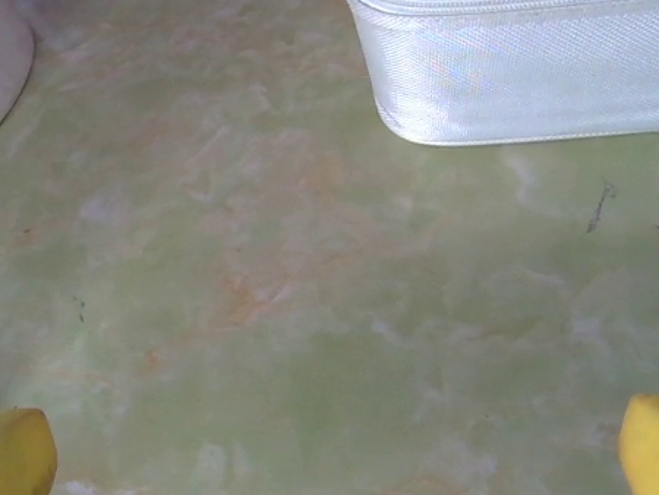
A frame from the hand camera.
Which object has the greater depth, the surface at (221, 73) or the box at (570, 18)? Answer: the surface at (221, 73)
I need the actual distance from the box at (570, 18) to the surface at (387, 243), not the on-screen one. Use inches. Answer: 4.7 inches
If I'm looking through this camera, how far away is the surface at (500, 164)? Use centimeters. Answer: 26.9 centimeters
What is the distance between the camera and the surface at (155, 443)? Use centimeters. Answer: 24.6 centimeters
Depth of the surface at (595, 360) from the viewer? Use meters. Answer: 0.218 meters
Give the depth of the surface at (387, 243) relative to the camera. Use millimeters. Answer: 264 millimeters
